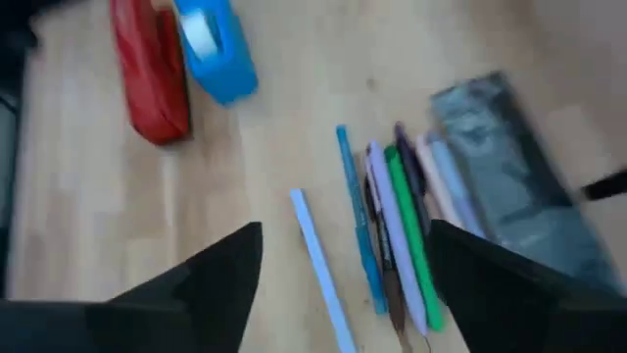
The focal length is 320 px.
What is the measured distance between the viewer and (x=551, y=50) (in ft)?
0.823

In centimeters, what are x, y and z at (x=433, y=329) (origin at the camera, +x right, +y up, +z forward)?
(8.1, -10.4, 21.7)

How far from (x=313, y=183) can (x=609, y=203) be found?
209 millimetres

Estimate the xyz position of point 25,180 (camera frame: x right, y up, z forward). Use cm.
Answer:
(-33.3, -0.3, 36.1)

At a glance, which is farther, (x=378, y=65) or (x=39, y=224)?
(x=39, y=224)

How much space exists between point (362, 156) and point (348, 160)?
0.042 feet

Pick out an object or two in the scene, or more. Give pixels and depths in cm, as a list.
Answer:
- dark flat case (508, 168): 22.4 cm

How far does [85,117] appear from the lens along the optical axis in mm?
365

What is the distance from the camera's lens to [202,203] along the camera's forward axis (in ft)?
0.963

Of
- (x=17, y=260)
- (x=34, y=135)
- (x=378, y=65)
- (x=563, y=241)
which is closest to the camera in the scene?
(x=563, y=241)

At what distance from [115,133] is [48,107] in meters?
0.122

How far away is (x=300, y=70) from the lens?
0.307 m

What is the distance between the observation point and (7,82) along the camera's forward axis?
0.422 meters

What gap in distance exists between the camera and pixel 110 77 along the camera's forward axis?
0.372 metres

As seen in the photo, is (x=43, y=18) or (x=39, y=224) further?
(x=43, y=18)

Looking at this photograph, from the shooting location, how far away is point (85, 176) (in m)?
0.340

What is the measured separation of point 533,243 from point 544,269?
172mm

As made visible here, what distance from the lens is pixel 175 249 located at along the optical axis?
287 mm
